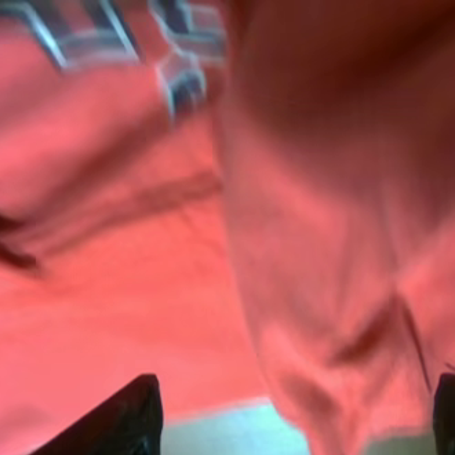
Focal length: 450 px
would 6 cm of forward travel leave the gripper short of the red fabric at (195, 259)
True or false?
true
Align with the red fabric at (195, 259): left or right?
left
